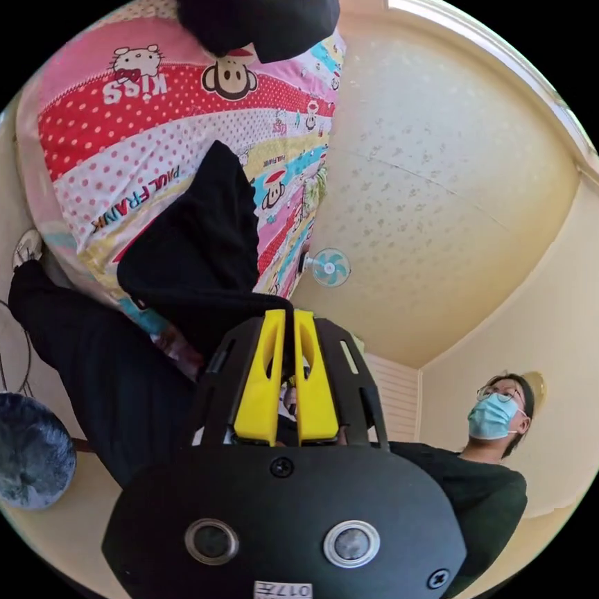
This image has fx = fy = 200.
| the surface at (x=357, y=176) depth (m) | 1.524 |
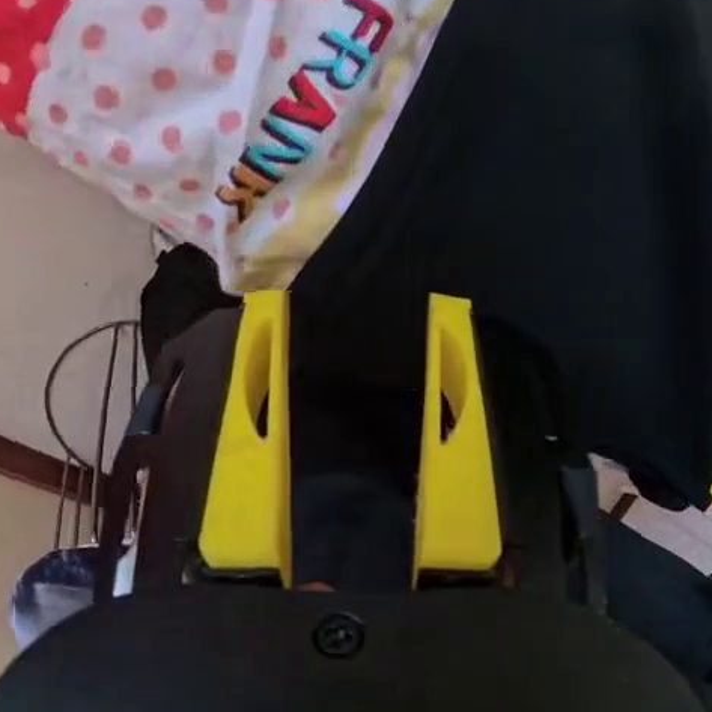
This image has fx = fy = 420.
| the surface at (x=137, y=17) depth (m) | 0.104 |
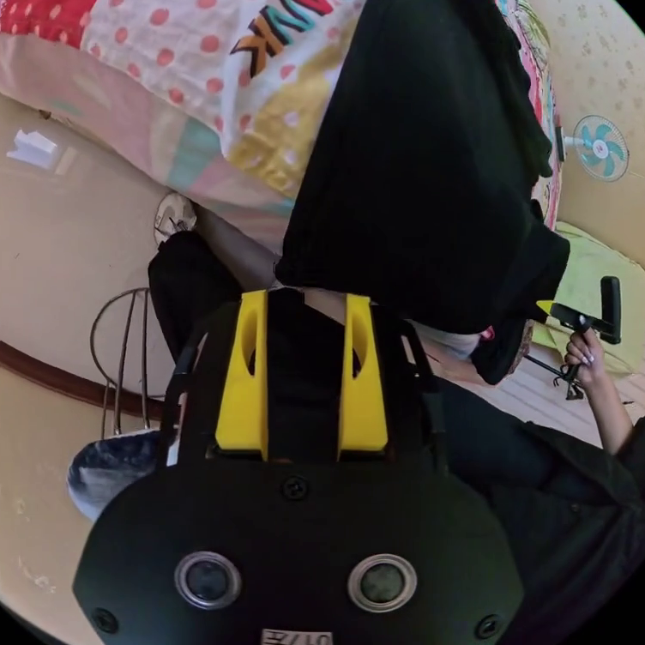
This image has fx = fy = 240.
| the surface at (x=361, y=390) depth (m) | 0.079 |
